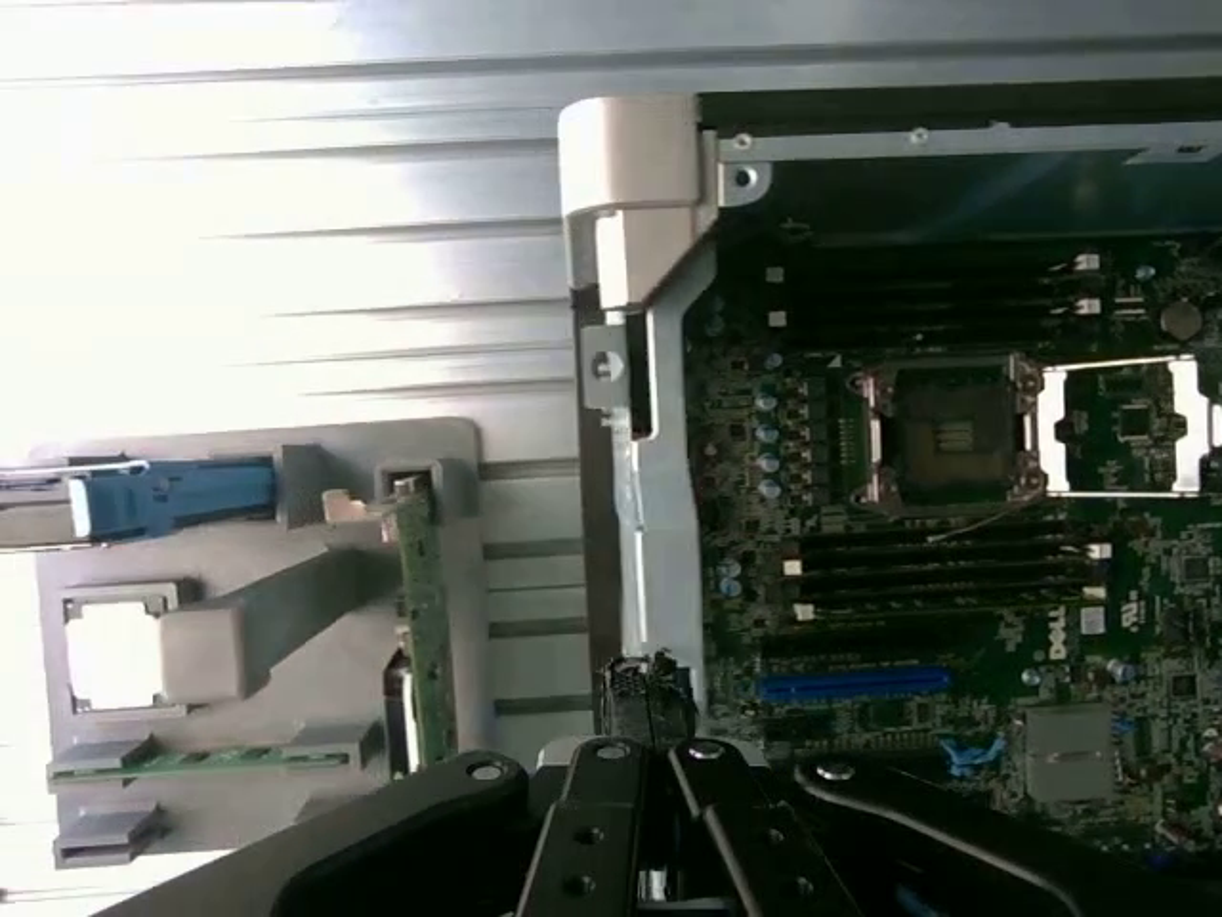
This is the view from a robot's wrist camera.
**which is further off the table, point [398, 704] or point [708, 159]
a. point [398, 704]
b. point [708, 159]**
b.

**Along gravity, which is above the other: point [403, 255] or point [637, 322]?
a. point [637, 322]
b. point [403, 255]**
a.

